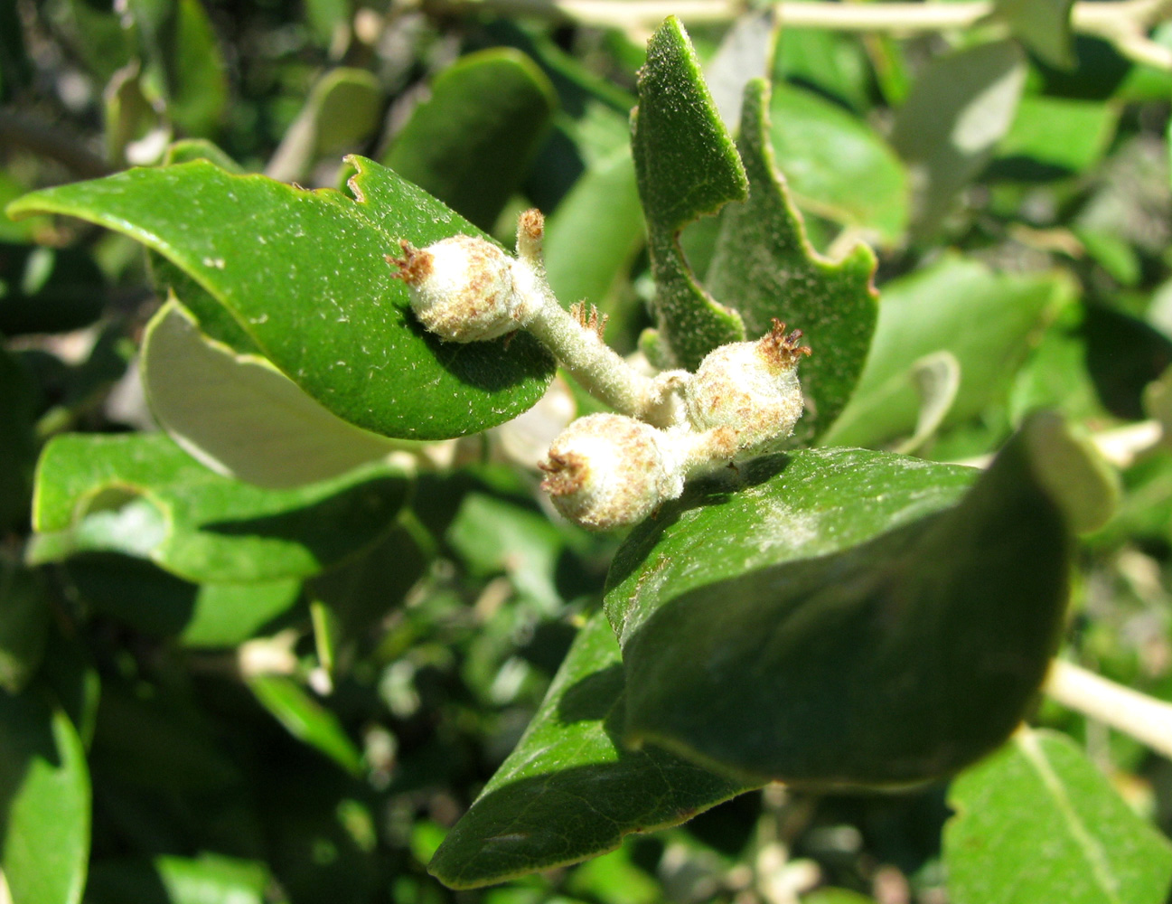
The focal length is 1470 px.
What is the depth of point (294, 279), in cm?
8.6
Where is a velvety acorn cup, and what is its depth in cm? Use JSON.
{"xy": [462, 288], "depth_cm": 9.0}
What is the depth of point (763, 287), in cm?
12.0
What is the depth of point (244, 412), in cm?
12.5
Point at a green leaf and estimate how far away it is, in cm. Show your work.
Location: (845, 613)
Opposite edges: (623, 666), (1109, 494)
Size in pixels = √((1109 − 623)² + (666 − 494)²) = 516 px
Real size ≈ 2.6 cm
Depth = focal length × real size / size in pixels = 1470 × 2.6 / 516 = 7.4 cm
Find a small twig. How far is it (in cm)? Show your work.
Location: (590, 343)
Opposite edges: (517, 221), (658, 426)
Size in pixels = √((658 − 517)² + (426 − 221)²) = 249 px
Real size ≈ 1.7 cm
Depth = focal length × real size / size in pixels = 1470 × 1.7 / 249 = 10.0 cm
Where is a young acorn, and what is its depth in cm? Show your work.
Location: (626, 468)
Opposite edges: (541, 486), (734, 445)
Size in pixels = √((734 − 541)² + (486 − 445)²) = 197 px
Real size ≈ 1.2 cm
Depth = focal length × real size / size in pixels = 1470 × 1.2 / 197 = 9.0 cm
